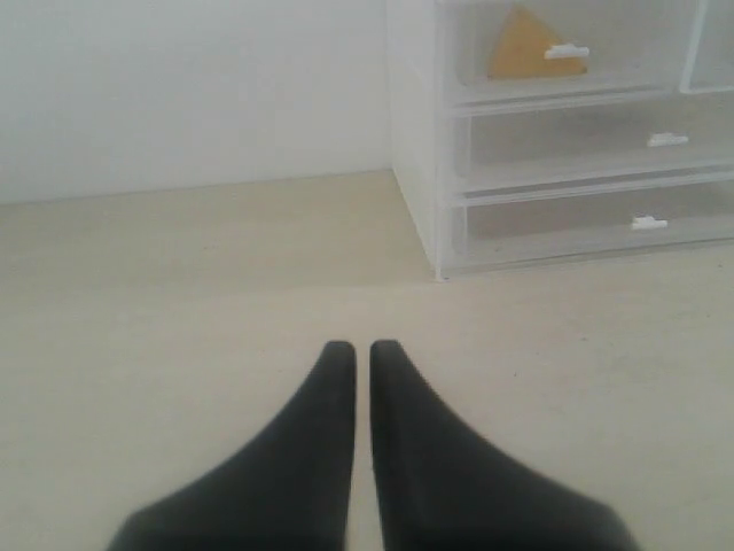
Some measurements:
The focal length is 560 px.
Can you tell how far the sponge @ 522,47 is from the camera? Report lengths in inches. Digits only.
15.8
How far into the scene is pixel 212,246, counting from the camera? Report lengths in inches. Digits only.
21.9
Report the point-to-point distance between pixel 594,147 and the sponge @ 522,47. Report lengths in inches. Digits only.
4.2
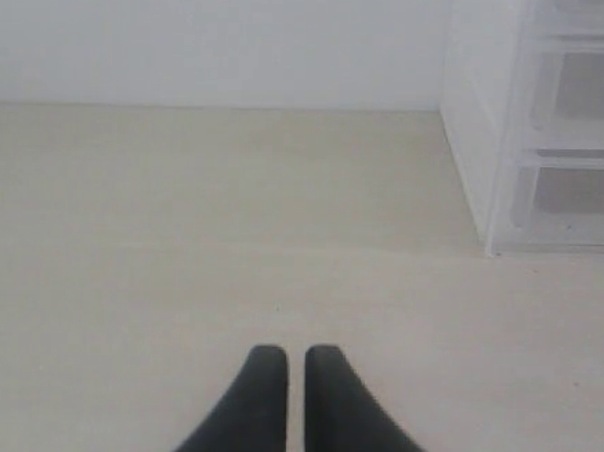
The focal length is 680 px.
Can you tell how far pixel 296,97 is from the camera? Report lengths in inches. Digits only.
26.9
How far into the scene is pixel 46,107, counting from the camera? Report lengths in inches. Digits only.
27.5
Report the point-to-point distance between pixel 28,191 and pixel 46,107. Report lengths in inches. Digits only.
7.0
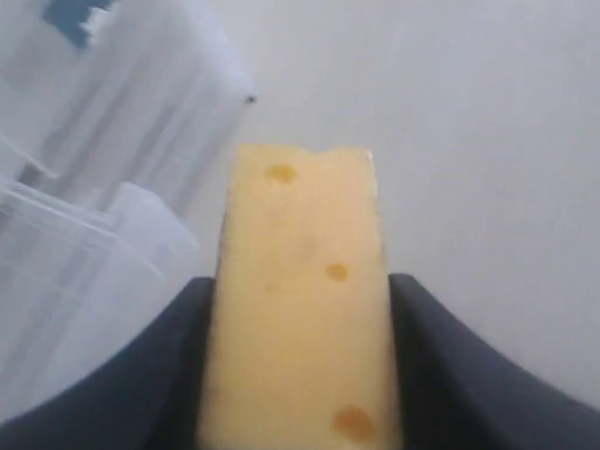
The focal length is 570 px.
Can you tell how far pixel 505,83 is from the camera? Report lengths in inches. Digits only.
18.1
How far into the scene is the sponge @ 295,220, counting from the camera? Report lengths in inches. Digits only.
4.6
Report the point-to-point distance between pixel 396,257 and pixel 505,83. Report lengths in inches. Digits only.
6.7
